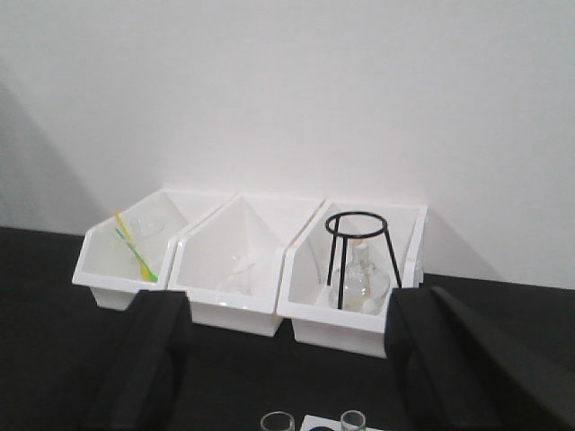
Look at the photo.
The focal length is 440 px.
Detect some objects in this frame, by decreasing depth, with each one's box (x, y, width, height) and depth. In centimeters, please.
white plastic bin: [169, 194, 154, 143], 72.1 cm
white plastic bin: [73, 189, 160, 121], 67.6 cm
clear glass flask: [329, 240, 62, 75], 60.4 cm
white plastic bin: [278, 200, 149, 157], 59.2 cm

